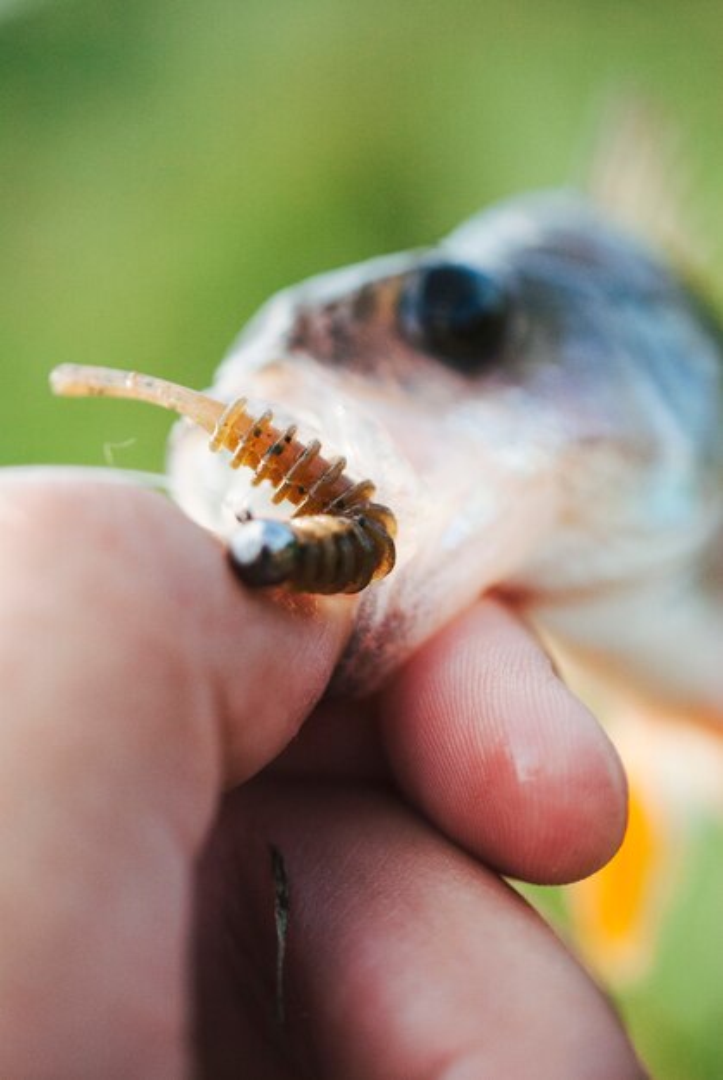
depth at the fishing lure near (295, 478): 16 centimetres
